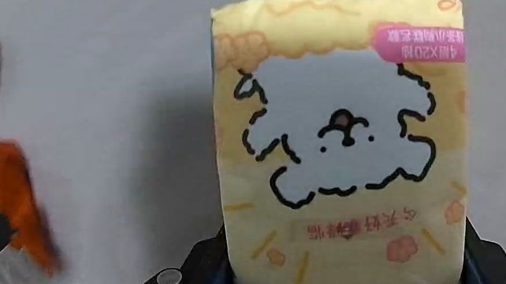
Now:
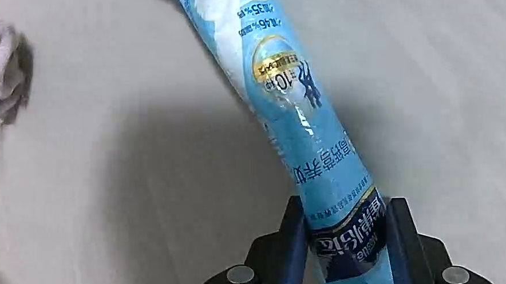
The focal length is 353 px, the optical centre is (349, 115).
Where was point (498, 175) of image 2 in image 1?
hidden
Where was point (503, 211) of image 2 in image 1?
hidden
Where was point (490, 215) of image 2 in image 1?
hidden
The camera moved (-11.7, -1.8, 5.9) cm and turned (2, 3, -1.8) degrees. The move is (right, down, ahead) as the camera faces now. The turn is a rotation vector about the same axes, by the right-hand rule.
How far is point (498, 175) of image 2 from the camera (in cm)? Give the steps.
Same point in image 1: hidden, so can't triangulate
Depth ≈ 13.2 cm
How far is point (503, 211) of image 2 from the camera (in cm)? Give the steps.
Same point in image 1: hidden, so can't triangulate
Depth ≈ 13.2 cm
